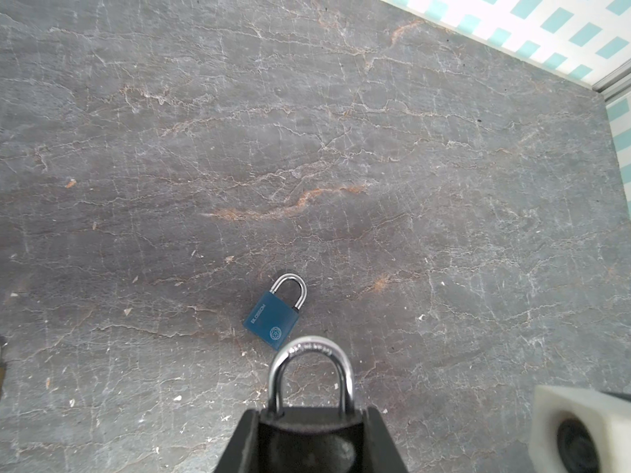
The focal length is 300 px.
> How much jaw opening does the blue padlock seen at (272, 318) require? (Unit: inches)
Approx. 1.4 in
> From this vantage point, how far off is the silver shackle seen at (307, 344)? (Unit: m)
Approx. 0.089 m
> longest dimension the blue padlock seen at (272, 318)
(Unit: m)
Approx. 0.062 m
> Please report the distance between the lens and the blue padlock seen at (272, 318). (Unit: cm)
Approx. 25.6 cm
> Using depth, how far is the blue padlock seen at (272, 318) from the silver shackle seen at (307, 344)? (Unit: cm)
Approx. 17.2 cm
